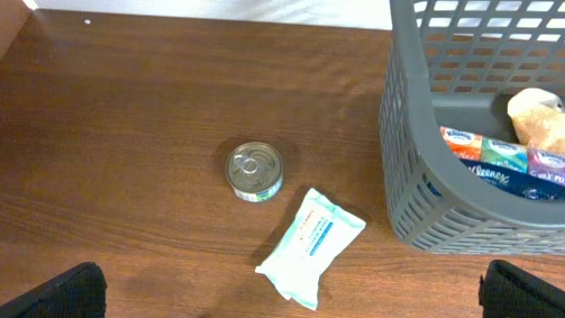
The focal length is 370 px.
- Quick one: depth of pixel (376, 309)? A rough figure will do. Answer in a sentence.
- Pixel (376, 309) has a depth from the camera of 0.43 m.
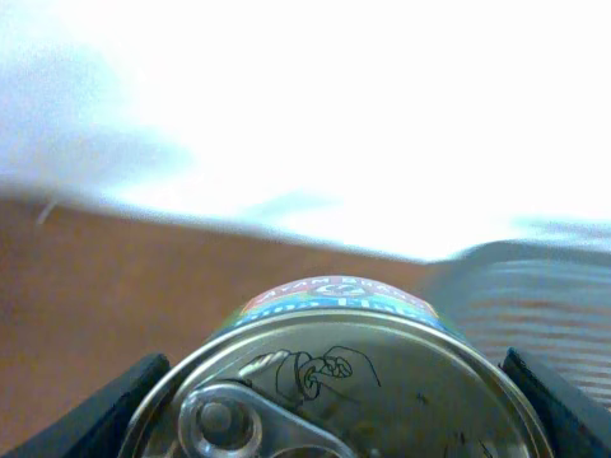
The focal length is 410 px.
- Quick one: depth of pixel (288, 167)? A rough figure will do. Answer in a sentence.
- Pixel (288, 167) has a depth from the camera of 0.46 m.
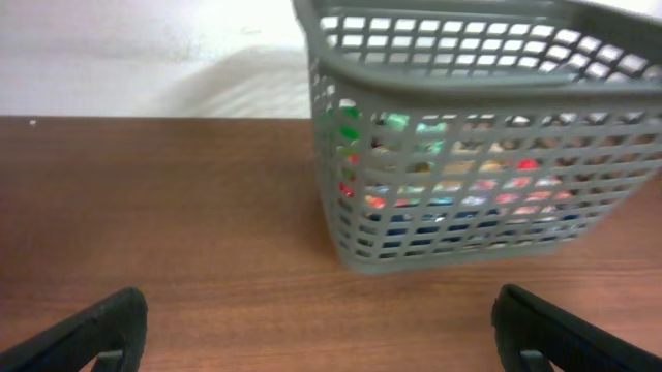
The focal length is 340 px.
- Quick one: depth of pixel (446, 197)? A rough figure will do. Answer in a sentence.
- Pixel (446, 197) has a depth from the camera of 0.33 m.
